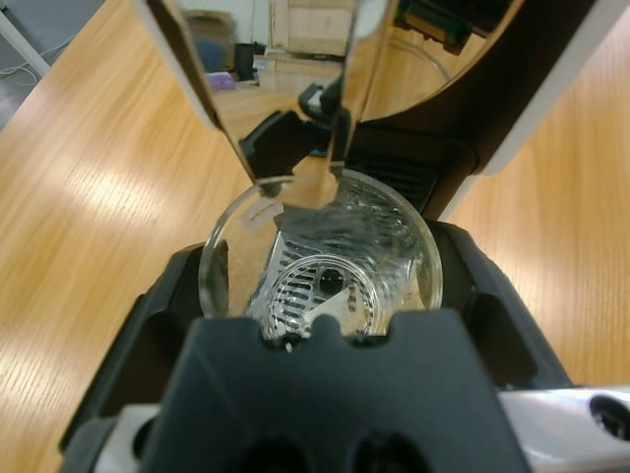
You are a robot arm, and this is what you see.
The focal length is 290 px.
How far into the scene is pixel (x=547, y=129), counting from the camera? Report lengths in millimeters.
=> 228 mm.
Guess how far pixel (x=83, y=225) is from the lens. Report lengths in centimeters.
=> 23.2 cm.
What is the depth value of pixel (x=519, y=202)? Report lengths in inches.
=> 8.2 in.
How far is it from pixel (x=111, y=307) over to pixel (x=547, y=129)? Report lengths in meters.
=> 0.355 m.
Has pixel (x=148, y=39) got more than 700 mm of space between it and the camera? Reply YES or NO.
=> NO.
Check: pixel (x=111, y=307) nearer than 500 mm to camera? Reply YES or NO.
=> YES.
